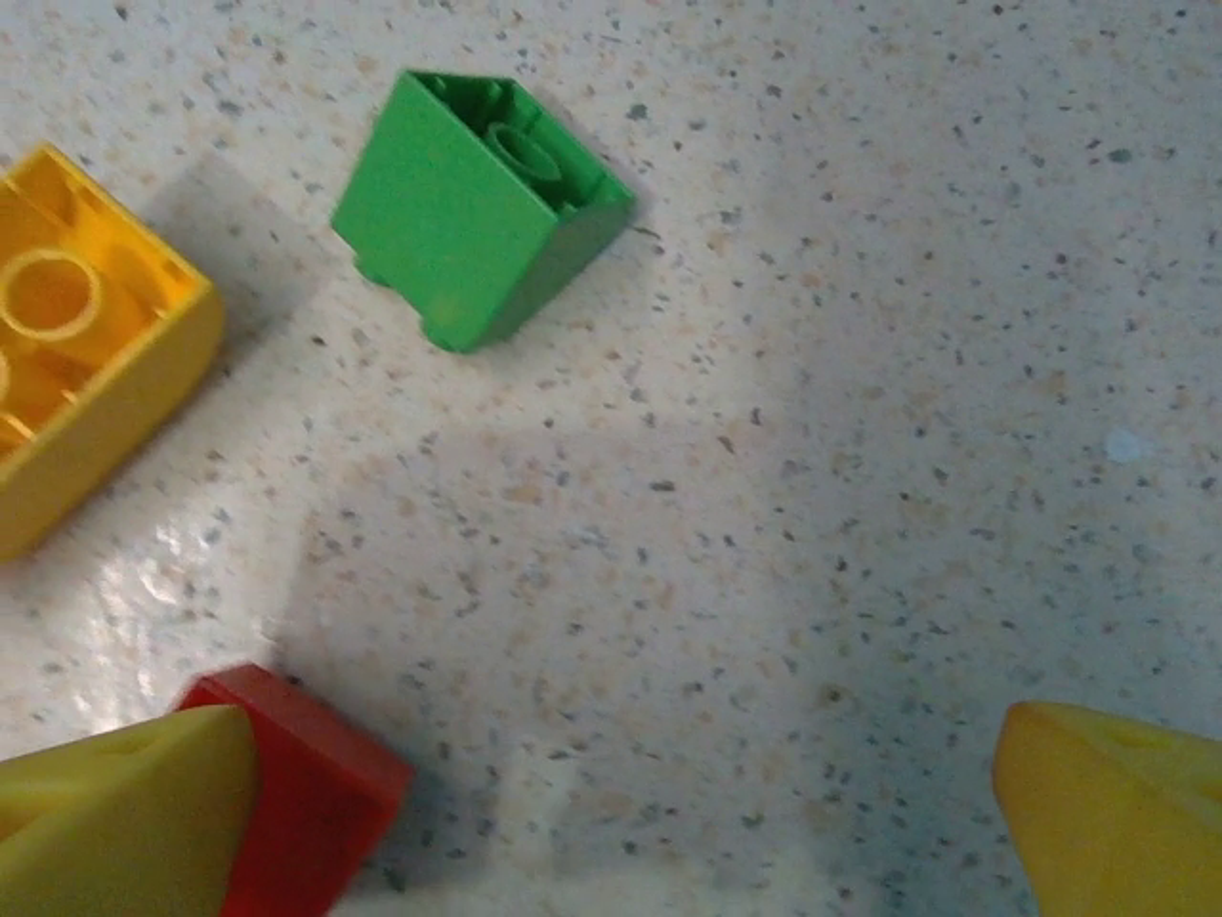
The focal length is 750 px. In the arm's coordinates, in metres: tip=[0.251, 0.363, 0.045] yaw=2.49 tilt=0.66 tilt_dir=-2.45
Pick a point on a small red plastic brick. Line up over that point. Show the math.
Small red plastic brick: at (316, 793)
Where the gripper would land: (590, 707)
Offset right in the picture ~ -0.040 m
Offset up in the picture ~ -0.008 m
Picture right, in the arm's axes = (cos(yaw), sin(yaw)) = (cos(2.49), sin(2.49)) = (-0.795, 0.606)
Picture up, in the arm's axes = (-sin(yaw), cos(yaw)) = (-0.606, -0.795)
Move = offset right * picture right + offset up * picture up = -0.040 * (-0.795, 0.606) + (-0.008) * (-0.606, -0.795) = (0.037, -0.018) m
Target = tip + move = (0.251, 0.363) + (0.037, -0.018) = (0.288, 0.345) m
Distance to move = sqrt(0.037**2 + (-0.018)**2) = 0.041 m
Lined up before moving (within 0.02 m)? 0.041 >= 0.02, so no
